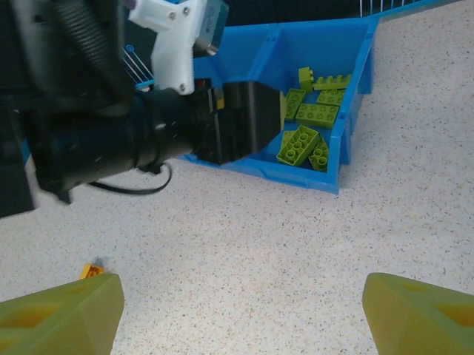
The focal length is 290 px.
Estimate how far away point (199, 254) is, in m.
0.46
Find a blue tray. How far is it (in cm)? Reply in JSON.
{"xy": [267, 55], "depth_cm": 44.4}
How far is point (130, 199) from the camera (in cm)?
57.2
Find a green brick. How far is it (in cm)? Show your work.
Location: (321, 116)
Opposite edges: (316, 126), (317, 105)
Apparent size = sqrt((317 - 316)**2 + (126 - 105)**2) = 21 px
Physical size ~ 3.6 cm
Distance = focal length * physical size / apparent size = 290 * 3.6 / 21 = 49.7 cm
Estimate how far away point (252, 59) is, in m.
0.55
